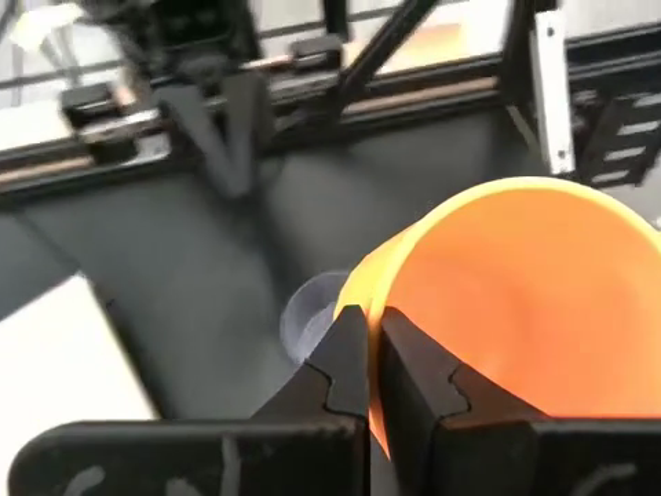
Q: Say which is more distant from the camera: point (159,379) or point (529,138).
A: Point (529,138)
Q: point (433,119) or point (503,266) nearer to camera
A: Point (503,266)
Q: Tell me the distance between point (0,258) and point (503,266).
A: 50.6 cm
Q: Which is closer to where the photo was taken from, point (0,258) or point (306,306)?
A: Point (306,306)
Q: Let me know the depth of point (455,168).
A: 45.1 cm
